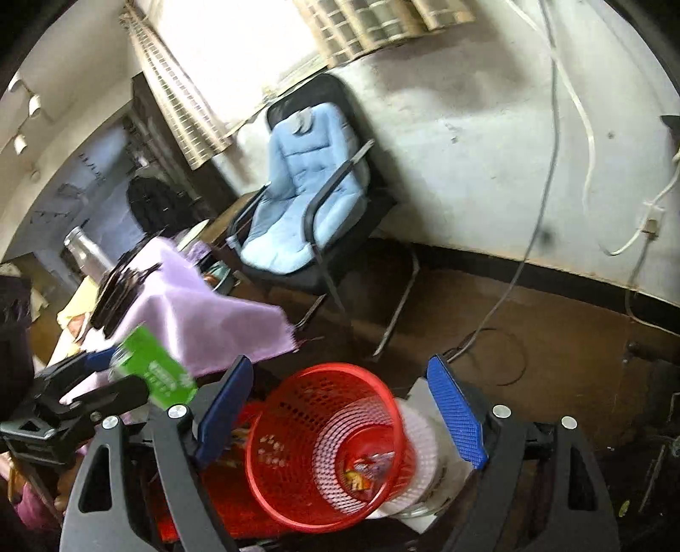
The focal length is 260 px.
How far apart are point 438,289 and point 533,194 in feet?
1.892

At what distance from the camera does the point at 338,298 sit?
2.375ft

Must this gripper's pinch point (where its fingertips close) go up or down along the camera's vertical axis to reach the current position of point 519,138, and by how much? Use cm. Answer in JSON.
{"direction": "up", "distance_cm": 42.6}

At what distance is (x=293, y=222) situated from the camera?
0.938 meters

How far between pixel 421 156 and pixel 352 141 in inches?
8.97

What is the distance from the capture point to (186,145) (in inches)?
46.93

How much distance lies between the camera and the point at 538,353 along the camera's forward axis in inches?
26.20

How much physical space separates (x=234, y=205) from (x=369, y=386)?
5.884 ft

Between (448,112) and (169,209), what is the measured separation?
2.681m

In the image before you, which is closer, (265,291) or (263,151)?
(263,151)

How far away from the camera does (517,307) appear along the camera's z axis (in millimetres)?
811

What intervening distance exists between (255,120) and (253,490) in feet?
4.598

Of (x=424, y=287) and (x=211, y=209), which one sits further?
(x=211, y=209)

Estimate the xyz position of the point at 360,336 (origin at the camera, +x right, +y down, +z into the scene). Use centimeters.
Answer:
(7.7, 19.6, 107.9)

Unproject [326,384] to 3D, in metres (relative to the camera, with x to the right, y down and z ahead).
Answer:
(-0.021, 0.130, 0.341)

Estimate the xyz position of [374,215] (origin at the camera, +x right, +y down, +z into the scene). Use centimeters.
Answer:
(10.7, -24.1, 82.1)

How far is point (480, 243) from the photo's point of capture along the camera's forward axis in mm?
859

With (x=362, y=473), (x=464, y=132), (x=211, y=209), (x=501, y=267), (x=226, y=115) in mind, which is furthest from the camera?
(x=211, y=209)

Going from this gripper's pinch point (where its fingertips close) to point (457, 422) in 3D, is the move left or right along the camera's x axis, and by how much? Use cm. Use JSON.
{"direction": "right", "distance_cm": 4.2}

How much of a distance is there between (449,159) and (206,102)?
4.491 feet

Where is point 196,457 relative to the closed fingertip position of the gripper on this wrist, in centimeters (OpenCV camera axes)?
(-4.2, 1.1, -7.5)

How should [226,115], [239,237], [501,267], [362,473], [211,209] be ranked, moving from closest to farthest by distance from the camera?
[362,473] < [501,267] < [239,237] < [226,115] < [211,209]

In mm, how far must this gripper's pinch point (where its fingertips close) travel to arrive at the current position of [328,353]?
972

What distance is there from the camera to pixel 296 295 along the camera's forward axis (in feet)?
4.748

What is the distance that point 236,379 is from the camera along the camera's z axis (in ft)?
0.305

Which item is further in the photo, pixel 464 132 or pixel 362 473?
pixel 464 132

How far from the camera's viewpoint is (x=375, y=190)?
879 mm
